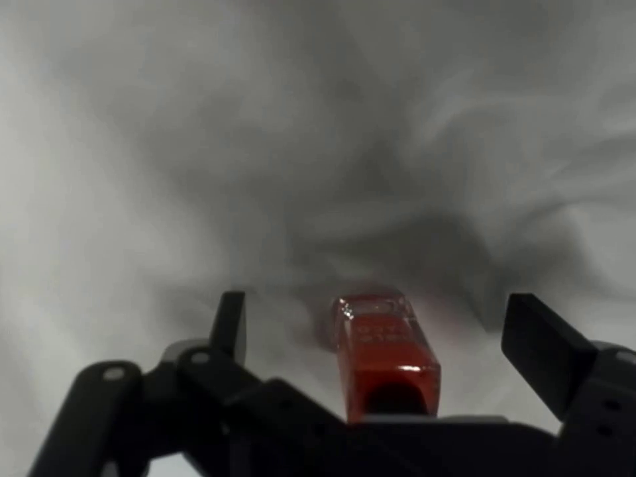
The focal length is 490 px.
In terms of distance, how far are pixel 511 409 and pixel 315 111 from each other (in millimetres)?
135

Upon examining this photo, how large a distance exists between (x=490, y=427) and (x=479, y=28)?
4.36 inches

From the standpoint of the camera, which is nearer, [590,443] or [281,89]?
[590,443]

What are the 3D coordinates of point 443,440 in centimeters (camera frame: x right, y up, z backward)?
(2.3, -3.8, -9.2)

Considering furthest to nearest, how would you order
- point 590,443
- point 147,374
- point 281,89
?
point 281,89, point 147,374, point 590,443

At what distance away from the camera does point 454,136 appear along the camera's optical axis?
6.12 inches

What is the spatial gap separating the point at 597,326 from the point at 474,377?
4.6 cm

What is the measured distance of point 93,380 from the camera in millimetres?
101

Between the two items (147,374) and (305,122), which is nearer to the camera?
(147,374)

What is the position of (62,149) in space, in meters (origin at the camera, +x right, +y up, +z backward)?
(-0.082, 0.029, -0.152)

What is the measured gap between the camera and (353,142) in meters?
0.155

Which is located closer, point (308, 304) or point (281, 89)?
point (281, 89)

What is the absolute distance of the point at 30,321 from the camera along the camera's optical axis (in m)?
0.172

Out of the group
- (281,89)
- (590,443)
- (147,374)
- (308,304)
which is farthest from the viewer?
(308,304)

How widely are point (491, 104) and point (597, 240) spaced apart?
5.9 centimetres

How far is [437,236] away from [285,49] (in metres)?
0.078

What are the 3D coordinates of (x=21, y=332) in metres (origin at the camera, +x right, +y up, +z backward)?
(-0.110, -0.035, -0.173)

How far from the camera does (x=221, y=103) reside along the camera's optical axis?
14.9 cm

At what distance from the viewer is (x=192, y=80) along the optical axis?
14.7 centimetres

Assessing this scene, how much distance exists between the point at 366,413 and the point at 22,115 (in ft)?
0.454

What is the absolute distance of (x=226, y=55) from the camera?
145mm

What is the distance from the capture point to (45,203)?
6.19 inches

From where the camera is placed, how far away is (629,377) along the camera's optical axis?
0.112 meters
